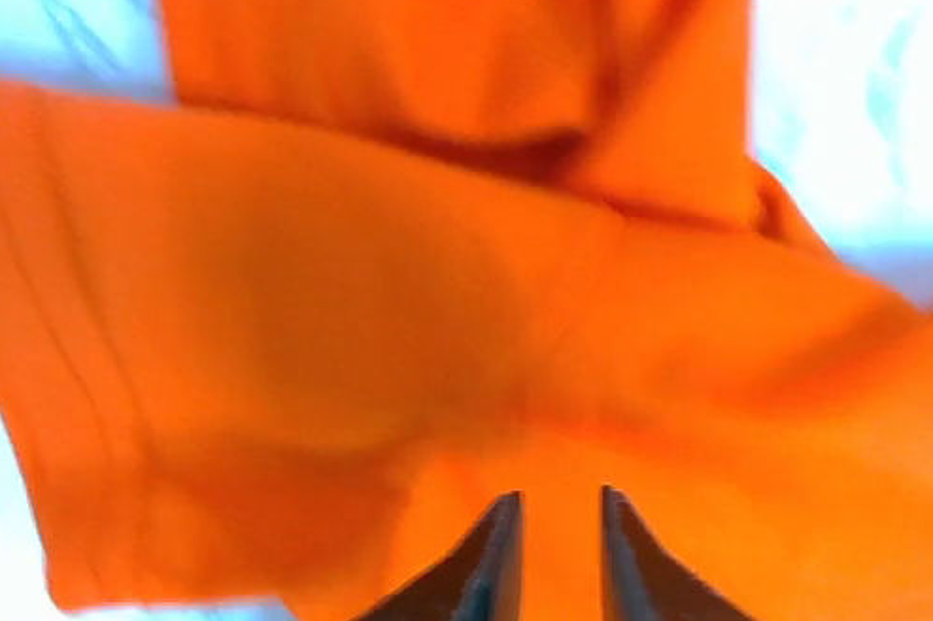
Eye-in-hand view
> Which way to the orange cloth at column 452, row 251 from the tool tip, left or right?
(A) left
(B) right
(A) left
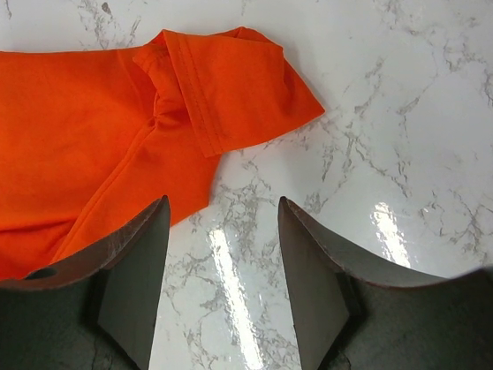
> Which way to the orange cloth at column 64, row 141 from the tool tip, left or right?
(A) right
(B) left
(B) left
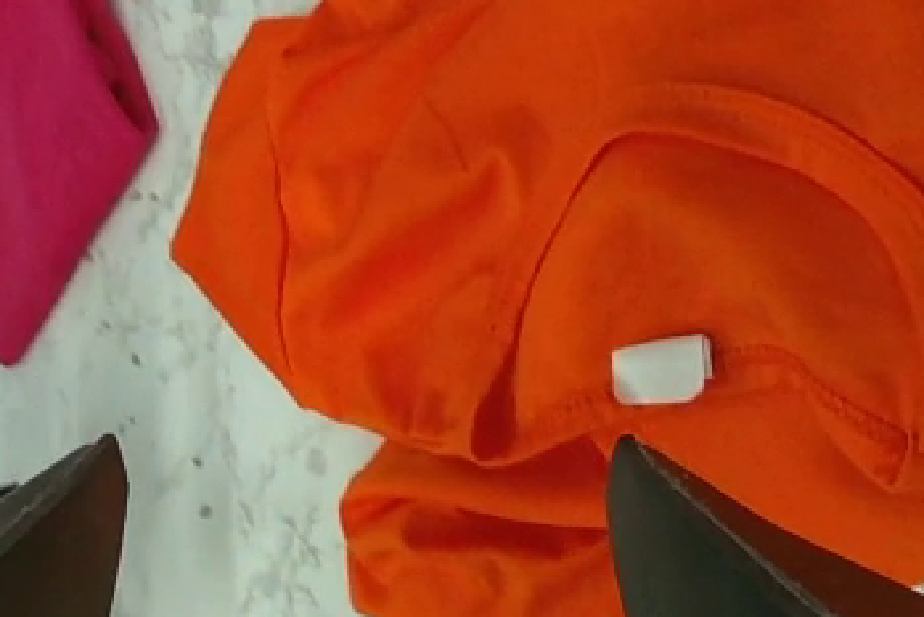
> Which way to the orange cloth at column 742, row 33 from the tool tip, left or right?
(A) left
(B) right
(B) right
